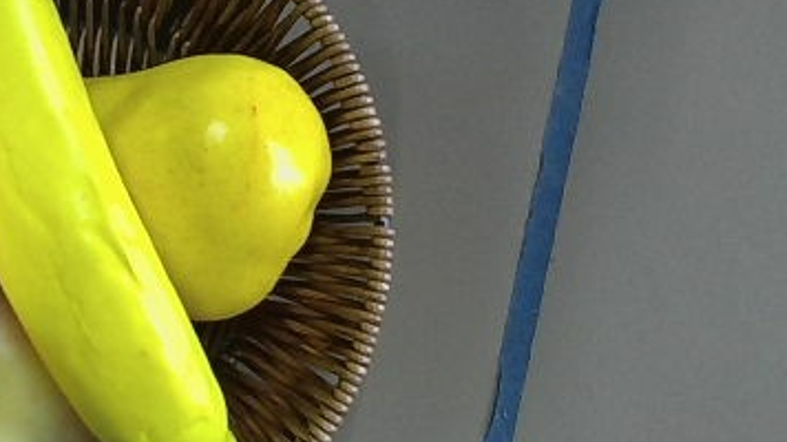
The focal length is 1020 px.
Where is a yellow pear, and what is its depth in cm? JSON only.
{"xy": [217, 164], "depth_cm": 27.1}
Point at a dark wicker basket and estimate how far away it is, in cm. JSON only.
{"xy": [339, 129], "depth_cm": 30.8}
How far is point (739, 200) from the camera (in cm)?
34.4
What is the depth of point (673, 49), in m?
0.34
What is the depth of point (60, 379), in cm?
25.6
